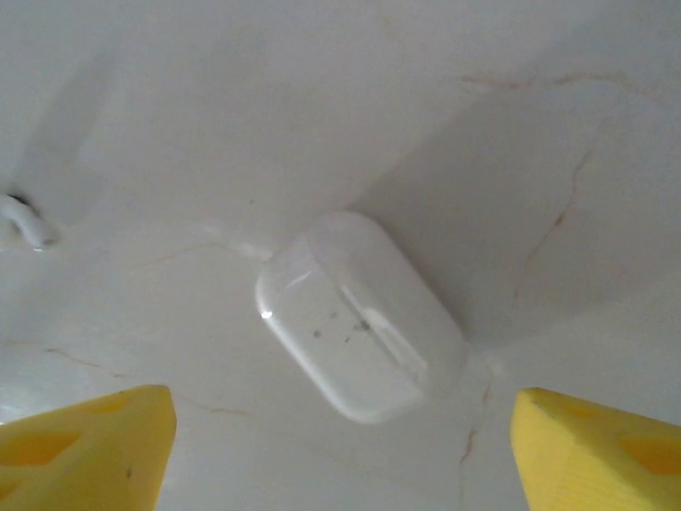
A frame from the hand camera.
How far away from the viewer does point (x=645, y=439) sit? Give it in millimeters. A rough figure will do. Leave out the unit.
70
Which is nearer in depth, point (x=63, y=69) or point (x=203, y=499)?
point (x=63, y=69)
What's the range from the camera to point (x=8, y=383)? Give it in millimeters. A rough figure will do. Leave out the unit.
195
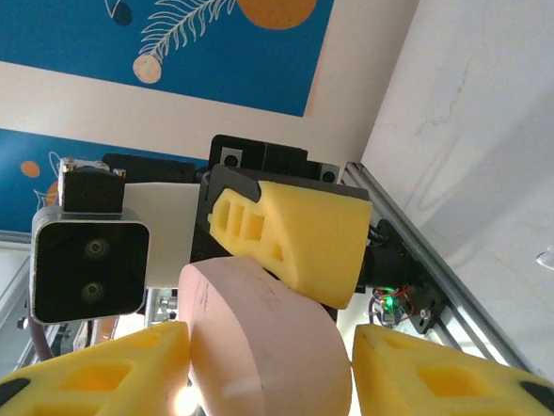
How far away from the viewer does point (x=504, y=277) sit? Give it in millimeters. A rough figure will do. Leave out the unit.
394
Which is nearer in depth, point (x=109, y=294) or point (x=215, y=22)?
point (x=109, y=294)
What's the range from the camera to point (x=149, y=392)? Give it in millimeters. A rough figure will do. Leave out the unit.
63
